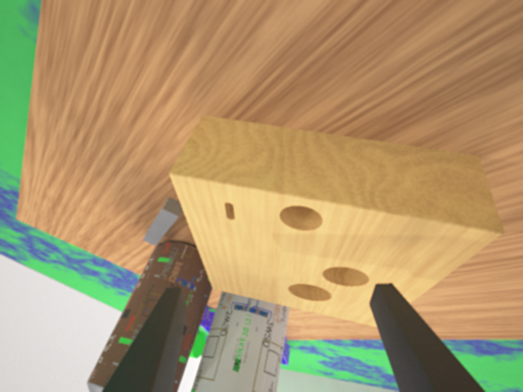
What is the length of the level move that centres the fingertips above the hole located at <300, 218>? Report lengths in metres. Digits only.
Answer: 0.023
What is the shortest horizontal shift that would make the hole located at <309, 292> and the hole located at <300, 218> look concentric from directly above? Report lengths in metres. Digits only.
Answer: 0.084
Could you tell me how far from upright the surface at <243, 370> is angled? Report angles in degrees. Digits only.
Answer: 0
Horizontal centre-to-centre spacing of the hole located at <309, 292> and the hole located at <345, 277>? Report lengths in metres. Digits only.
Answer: 0.038
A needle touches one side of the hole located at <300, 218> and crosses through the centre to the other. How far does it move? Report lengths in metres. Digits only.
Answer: 0.018
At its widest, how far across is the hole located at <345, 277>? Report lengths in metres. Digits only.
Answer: 0.025
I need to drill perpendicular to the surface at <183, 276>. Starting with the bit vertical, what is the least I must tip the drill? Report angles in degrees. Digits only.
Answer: 90
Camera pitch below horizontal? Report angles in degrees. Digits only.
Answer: 37
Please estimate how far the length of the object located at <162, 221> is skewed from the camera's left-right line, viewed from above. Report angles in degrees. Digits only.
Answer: 58
